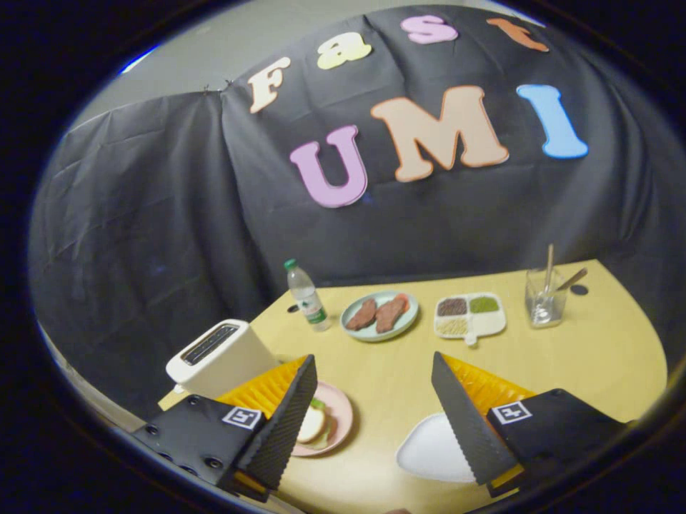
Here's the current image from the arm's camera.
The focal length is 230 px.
Report the depth value at point (301, 338). Answer: 0.608 meters.
Estimate depth: point (382, 373). Answer: 0.398 meters.
Which sits further from the lens, point (346, 349) or point (339, 430)? Answer: Point (346, 349).
Range to point (391, 128)? Answer: 0.556 meters.
How far would I have to move to get from point (301, 338) to point (391, 128) in a straight line? Answer: 0.717 meters.
Point (529, 326) is how far from the camera? Answer: 0.343 meters.
camera to point (526, 344) distance pls Answer: 0.310 meters.
